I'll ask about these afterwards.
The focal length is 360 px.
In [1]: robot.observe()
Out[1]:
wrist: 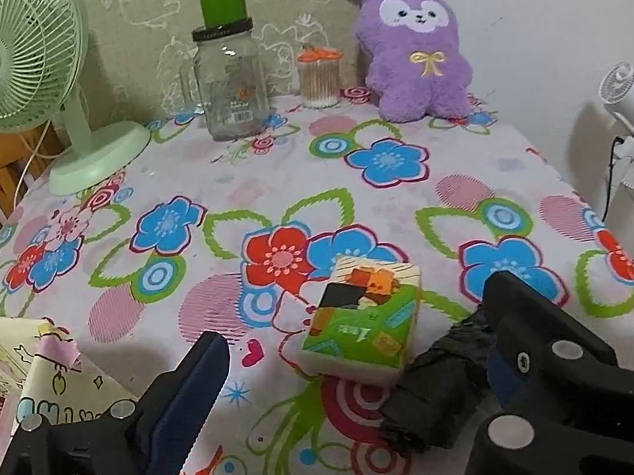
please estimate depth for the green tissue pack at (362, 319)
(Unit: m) Around 0.183 m
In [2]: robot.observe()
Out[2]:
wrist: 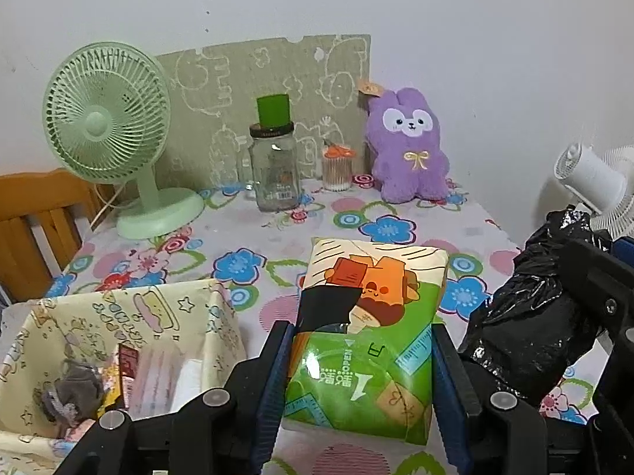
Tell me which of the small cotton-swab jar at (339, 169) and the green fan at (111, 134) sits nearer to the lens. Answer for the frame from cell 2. The green fan
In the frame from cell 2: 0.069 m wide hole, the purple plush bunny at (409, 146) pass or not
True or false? False
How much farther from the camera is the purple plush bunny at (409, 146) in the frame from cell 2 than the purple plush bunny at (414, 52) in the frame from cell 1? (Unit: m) 0.202 m
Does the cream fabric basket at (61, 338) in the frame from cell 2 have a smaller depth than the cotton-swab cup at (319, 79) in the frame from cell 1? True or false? True
